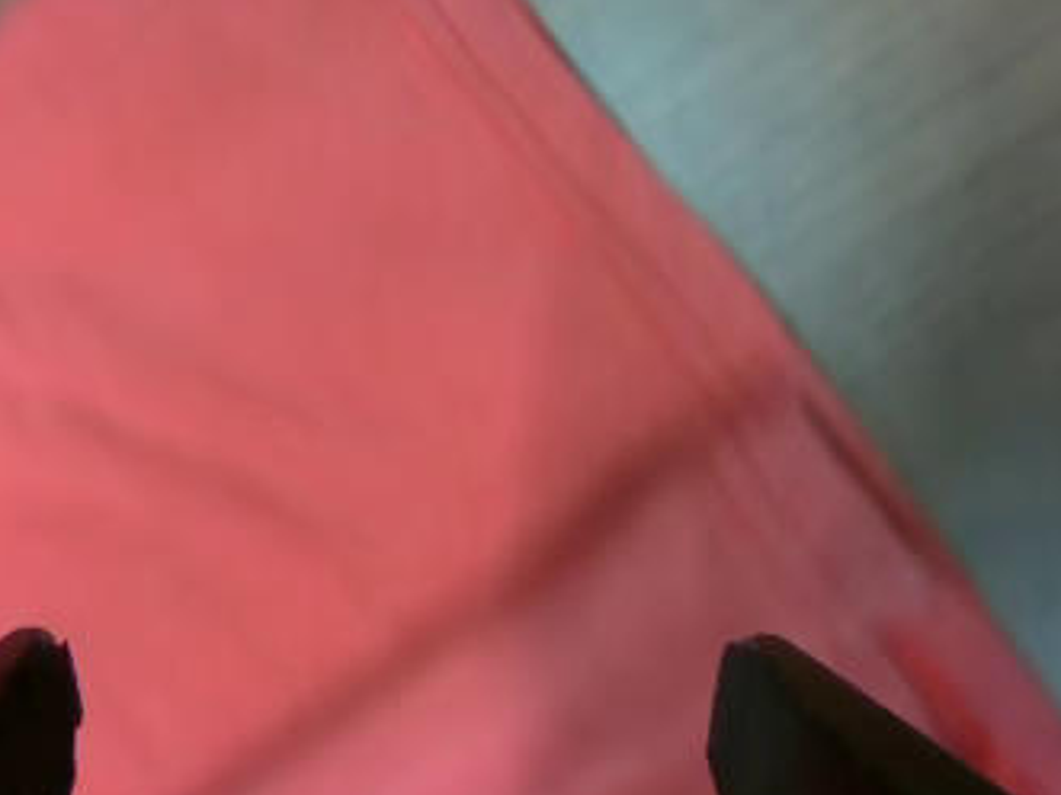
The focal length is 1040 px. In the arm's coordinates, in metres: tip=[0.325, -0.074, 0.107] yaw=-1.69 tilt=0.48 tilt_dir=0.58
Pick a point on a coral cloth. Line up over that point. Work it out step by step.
Coral cloth: at (254, 370)
Where the gripper would land: (581, 447)
Error right in the image ≈ -0.072 m
Error up in the image ≈ 0.012 m
Image right, in the arm's axes = (cos(yaw), sin(yaw)) = (cos(-1.69), sin(-1.69)) = (-0.119, -0.993)
Image up, in the arm's axes = (-sin(yaw), cos(yaw)) = (0.993, -0.119)
Move = error right × image right + error up × image up = -0.072 × (-0.119, -0.993) + 0.012 × (0.993, -0.119) = (0.020, 0.070) m
Goal = tip + move = (0.325, -0.074) + (0.020, 0.070) = (0.345, -0.004) m
Length of the move = √(0.020² + 0.070²) = 0.073 m
Already lined up (within 0.02 m)? 0.073 ≥ 0.02, so no
